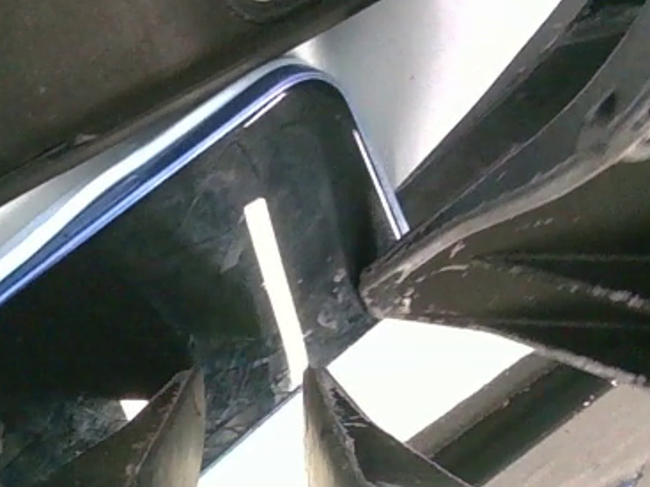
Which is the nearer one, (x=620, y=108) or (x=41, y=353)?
(x=620, y=108)

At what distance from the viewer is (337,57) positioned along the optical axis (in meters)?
0.157

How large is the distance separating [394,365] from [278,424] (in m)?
0.039

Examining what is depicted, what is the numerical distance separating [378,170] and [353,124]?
0.014 metres

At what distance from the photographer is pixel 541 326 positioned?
0.147m

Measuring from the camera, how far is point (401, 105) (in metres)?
0.171

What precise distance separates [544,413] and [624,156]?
17.8 cm

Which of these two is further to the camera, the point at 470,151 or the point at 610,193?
the point at 470,151

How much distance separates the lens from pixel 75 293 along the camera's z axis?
12.7cm

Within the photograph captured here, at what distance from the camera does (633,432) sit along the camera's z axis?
0.287 meters

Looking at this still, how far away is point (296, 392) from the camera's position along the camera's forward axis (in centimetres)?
17.0

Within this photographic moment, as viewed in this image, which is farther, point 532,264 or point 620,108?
point 532,264

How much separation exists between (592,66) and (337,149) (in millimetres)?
49

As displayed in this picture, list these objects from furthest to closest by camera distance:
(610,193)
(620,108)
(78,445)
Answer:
(78,445), (610,193), (620,108)

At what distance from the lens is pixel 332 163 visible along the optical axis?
0.486 ft

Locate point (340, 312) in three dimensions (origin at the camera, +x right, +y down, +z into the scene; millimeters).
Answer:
(4, 17, 166)

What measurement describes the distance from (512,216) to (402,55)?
0.058 m

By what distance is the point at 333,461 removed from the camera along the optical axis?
0.092m

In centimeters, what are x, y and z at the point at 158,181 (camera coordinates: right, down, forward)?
(-3.1, -1.2, 12.8)

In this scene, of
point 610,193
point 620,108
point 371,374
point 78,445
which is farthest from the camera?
point 371,374

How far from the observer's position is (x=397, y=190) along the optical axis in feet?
0.566

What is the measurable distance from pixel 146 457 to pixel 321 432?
0.090 ft

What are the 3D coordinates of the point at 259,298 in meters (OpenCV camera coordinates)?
(-0.015, 0.012, 0.152)
